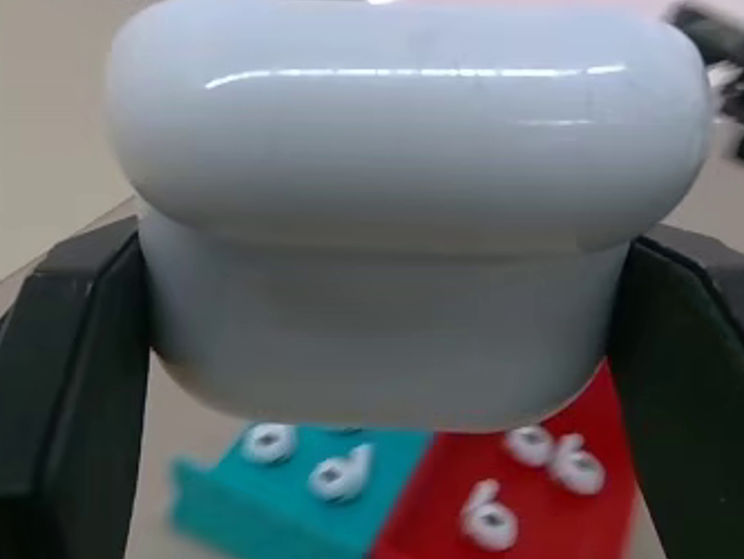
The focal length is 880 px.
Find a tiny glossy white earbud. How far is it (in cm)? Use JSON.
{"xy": [485, 519], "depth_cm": 30.2}
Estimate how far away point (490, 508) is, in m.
0.300
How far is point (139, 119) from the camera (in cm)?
7.7
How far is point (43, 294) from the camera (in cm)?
8.1
